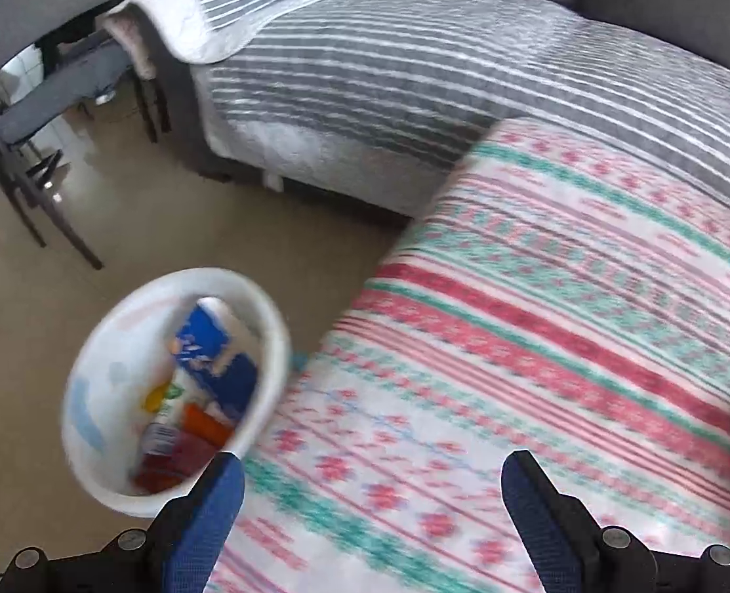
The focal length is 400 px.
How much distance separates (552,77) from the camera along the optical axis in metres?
0.357

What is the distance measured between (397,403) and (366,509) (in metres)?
0.056

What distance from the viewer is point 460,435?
184mm

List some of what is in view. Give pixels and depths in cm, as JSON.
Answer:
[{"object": "striped patterned cloth", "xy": [568, 349], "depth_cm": 20.6}, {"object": "white bucket", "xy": [267, 317], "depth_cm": 25.4}, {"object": "blue carton", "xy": [211, 349], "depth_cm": 28.4}]

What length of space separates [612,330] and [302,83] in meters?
0.505

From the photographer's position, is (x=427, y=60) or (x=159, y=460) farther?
(x=427, y=60)

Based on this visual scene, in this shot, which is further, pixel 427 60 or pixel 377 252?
pixel 377 252

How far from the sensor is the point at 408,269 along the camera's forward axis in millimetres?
255

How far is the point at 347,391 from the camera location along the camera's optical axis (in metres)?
0.205

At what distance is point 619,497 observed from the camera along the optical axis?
15.2 centimetres

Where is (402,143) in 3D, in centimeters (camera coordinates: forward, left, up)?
(50.0, -4.7, 20.1)

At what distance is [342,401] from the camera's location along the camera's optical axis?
0.663 feet

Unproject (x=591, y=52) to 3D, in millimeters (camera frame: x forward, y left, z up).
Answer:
(414, -300, 346)

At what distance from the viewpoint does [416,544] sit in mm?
154

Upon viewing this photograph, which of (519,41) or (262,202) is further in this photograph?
(262,202)

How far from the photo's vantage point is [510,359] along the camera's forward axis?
8.14 inches

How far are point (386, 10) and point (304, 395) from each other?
552 millimetres

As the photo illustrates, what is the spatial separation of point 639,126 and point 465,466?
1.210 ft
